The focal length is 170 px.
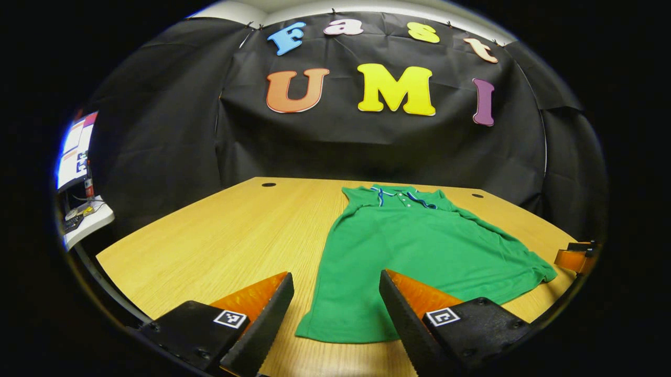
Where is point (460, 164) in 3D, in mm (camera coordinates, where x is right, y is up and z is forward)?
(583, 140, 613)

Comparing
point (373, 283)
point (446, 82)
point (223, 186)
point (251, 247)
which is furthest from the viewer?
point (223, 186)

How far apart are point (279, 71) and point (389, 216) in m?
0.837

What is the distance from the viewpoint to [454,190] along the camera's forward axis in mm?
546

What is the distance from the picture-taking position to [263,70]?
1.886 ft

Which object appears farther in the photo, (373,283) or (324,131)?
(324,131)

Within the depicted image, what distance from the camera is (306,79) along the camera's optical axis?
23.04 inches

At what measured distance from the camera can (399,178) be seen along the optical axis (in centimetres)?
66.6

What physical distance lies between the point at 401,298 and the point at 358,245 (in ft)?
0.509

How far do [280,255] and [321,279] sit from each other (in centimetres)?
7.5

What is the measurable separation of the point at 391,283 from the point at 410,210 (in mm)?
274

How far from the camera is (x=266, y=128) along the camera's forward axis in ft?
2.161

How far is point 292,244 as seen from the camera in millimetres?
238

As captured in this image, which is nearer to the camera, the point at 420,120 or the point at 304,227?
the point at 304,227

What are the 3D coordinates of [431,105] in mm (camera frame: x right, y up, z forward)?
(416, 414, 543)

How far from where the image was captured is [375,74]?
543 millimetres

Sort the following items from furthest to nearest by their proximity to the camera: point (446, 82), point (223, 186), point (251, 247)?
point (223, 186) > point (446, 82) > point (251, 247)

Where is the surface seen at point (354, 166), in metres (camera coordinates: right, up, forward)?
(0.082, 0.110, 0.673)

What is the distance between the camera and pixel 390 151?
0.637 m

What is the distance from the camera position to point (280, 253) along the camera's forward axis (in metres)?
0.214

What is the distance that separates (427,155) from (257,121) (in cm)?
77.0

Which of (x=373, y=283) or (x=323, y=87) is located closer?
(x=373, y=283)

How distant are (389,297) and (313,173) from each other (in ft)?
2.098
